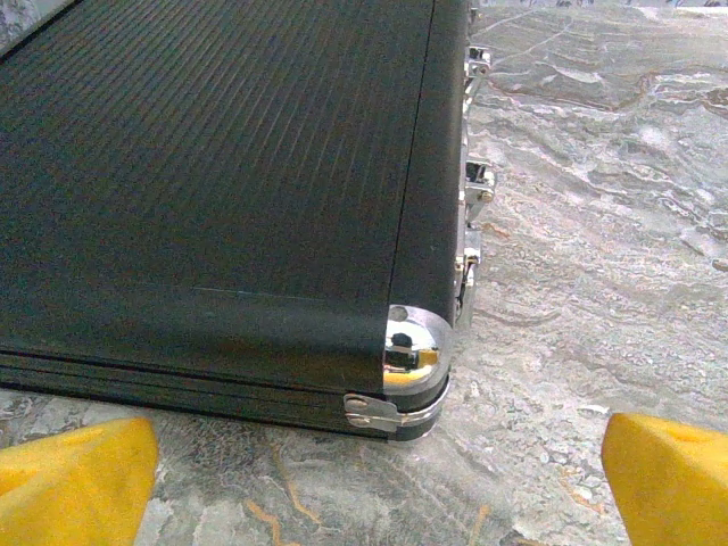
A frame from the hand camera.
From this vantage point, how far off is the spot at pixel (74, 27)? Report lengths in cm. A rough figure will do. Just the number.
20
Is the spot at pixel (479, 134) nearer to the camera than the spot at pixel (118, 34), or the other way round?
spot at pixel (118, 34)
Could you check if the spot at pixel (302, 308) is closer to the camera than 6 centimetres? Yes or no?
no
How far does the spot at pixel (581, 266) sit from the spot at pixel (479, 134)? Report lengths in cm. A rough figure will do. Just the number.
10
What's the as-the-crow-flies distance from the spot at pixel (615, 140) to the spot at pixel (302, 308)? Report lengths in cm. A rough figure will do. Just the number.
22
Give me the depth of the spot at pixel (615, 140). Report lengths in cm. A rough figure will do. Just the number.
24
Tell me which of the spot at pixel (581, 266) and the spot at pixel (571, 447) is more distant from the lens.
spot at pixel (581, 266)
